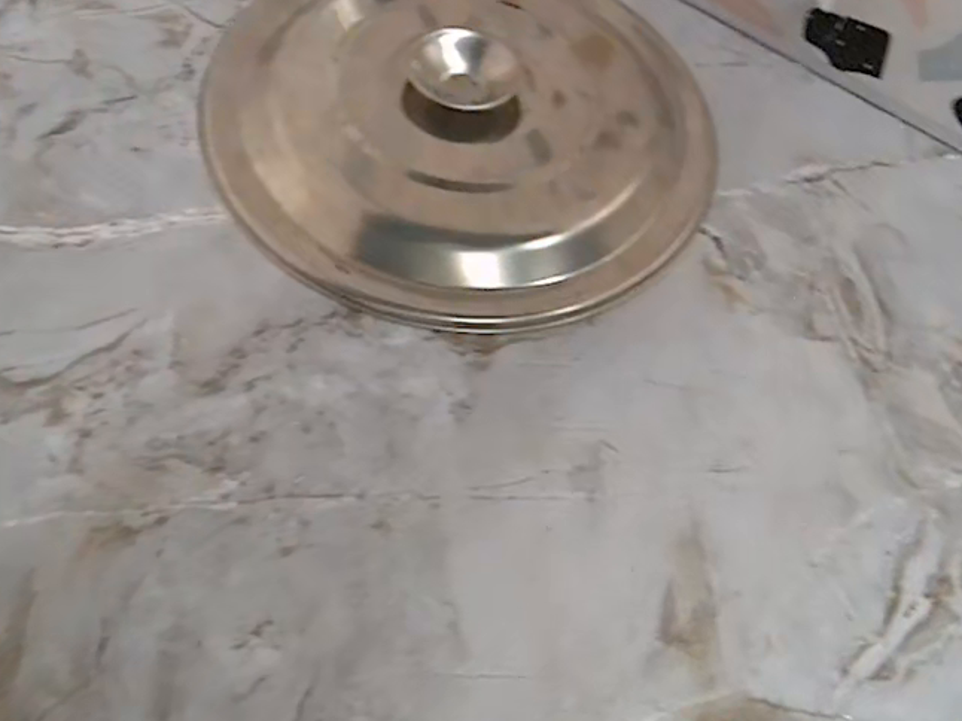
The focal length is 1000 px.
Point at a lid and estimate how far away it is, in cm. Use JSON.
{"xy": [451, 127], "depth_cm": 48.5}
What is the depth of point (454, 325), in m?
0.445
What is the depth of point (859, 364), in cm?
46.8
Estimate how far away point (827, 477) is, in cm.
43.4
